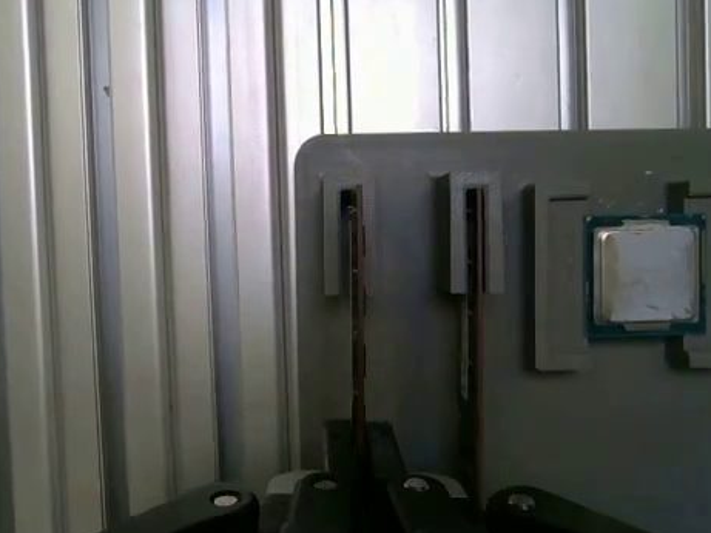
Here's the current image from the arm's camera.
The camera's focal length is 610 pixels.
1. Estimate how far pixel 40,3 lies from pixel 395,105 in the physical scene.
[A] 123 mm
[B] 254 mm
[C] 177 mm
[A]
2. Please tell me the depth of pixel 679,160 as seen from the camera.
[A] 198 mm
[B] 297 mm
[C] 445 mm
[A]
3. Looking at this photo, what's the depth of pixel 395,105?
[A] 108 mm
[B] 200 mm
[B]
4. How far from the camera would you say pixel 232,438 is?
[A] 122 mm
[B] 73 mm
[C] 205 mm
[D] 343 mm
[C]
